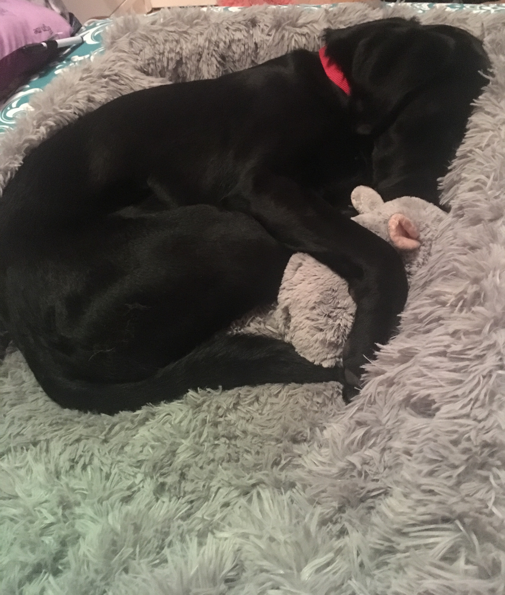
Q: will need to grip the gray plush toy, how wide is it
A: Looks like 0.153 metres.
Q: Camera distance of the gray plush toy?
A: The depth is 0.819 metres.
